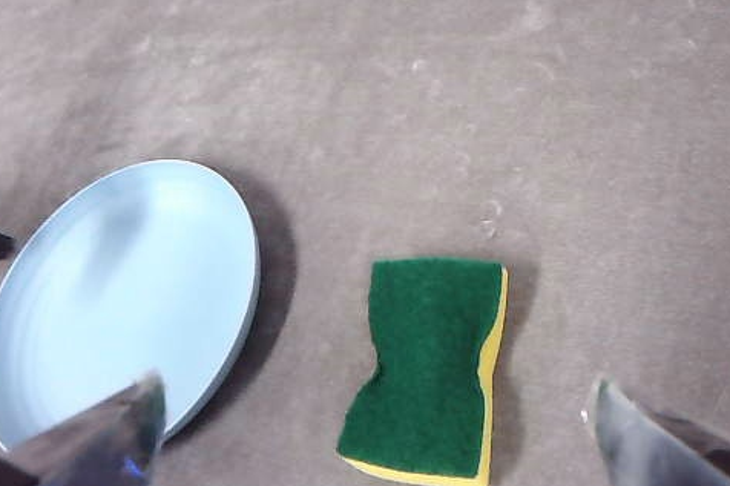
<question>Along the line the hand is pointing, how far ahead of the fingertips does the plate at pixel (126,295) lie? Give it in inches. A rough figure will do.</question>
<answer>About 12in, forward only.</answer>
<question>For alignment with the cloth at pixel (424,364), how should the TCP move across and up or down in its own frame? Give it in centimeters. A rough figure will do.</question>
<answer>It's 2cm right and 8cm down in the gripper's frame.</answer>
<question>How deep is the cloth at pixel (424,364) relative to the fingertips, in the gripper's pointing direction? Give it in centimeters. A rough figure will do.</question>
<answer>The cloth at pixel (424,364) is 16cm ahead.</answer>
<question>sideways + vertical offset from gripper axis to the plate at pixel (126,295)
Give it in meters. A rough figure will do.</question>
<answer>To line the gripper up with the plate at pixel (126,295) in its own frame, it should move 0.16m left and 0.11m down.</answer>
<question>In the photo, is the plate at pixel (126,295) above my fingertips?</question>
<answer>Yes.</answer>
